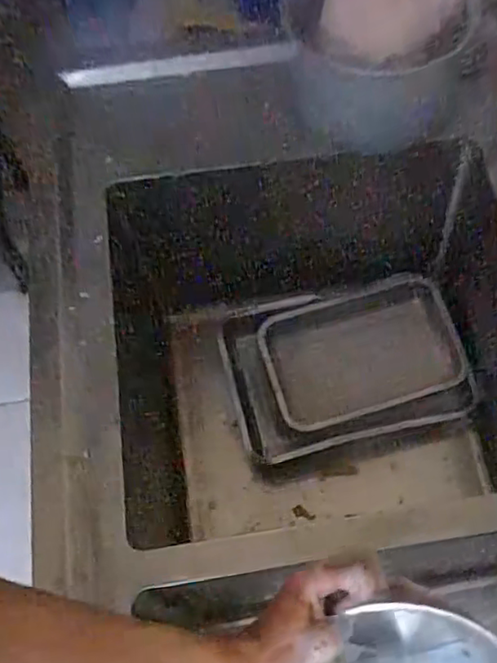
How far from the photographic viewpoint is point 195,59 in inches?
38.42

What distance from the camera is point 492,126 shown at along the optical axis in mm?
928

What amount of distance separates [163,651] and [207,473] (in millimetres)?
583

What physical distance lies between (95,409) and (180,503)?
0.195 m

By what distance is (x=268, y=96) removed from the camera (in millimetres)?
885

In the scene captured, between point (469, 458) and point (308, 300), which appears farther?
point (308, 300)

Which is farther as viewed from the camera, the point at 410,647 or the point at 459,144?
the point at 459,144

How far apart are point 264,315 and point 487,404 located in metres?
0.403

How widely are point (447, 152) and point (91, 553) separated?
729mm

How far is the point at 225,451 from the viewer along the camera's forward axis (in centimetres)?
98.2

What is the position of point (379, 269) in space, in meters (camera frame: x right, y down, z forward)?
(0.220, -0.088, 1.028)

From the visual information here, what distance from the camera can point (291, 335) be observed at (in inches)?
41.87

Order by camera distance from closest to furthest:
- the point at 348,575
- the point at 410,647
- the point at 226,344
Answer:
1. the point at 348,575
2. the point at 410,647
3. the point at 226,344

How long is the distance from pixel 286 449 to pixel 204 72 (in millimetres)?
555

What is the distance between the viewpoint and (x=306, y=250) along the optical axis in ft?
3.315

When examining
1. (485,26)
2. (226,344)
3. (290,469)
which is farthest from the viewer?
(226,344)

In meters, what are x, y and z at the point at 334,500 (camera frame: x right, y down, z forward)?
(0.141, 0.282, 0.946)

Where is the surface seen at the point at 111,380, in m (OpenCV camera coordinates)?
(-0.173, 0.076, 0.824)

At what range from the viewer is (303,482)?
0.957 meters

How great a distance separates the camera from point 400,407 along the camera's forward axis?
95.3 centimetres

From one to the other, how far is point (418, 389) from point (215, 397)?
0.338m

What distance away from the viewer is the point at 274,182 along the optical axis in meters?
0.910

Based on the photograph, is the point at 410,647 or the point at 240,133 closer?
the point at 410,647
